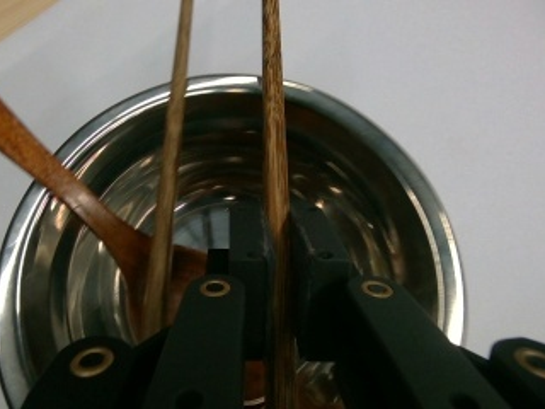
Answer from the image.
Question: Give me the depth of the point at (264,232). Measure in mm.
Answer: I'd estimate 90 mm.

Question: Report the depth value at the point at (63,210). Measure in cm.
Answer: The point at (63,210) sits about 11.4 cm away.

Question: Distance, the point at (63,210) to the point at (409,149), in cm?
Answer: About 15.5 cm apart.

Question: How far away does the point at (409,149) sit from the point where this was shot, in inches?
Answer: Maybe 7.4 in.

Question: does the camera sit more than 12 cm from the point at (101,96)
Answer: Yes

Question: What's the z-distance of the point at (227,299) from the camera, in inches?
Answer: The point at (227,299) sits about 2.6 in away.

